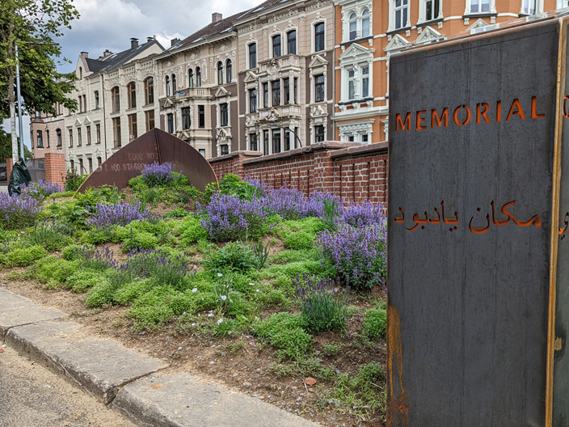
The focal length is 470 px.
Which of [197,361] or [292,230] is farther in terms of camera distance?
[292,230]

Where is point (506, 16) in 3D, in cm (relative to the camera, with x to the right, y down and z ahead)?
(1206, -1071, 2477)

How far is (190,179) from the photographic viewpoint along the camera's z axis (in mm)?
10103

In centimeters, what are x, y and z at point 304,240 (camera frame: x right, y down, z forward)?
(24, 32, 560)

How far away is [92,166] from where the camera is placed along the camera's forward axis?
52318 millimetres

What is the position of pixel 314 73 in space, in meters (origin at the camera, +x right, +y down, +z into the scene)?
(2.07, -9.43, 31.80)

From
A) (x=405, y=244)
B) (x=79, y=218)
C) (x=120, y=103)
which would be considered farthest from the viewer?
(x=120, y=103)

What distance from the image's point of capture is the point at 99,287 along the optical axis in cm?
445

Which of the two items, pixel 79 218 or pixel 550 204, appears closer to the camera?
pixel 550 204

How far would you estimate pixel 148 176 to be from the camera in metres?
10.0

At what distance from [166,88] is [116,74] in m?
7.46

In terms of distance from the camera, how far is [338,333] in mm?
3142

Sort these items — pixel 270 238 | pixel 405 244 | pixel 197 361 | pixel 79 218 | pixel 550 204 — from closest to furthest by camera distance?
pixel 550 204, pixel 405 244, pixel 197 361, pixel 270 238, pixel 79 218

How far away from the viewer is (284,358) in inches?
113

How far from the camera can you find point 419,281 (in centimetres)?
185

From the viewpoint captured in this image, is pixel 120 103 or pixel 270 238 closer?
pixel 270 238

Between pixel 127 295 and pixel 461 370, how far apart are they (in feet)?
10.3

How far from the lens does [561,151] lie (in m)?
1.49

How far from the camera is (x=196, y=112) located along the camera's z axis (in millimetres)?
40426

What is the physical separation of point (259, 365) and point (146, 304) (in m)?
1.41

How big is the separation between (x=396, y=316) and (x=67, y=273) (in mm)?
4249

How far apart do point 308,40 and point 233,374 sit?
31.9 metres

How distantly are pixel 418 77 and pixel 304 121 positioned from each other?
3157 centimetres
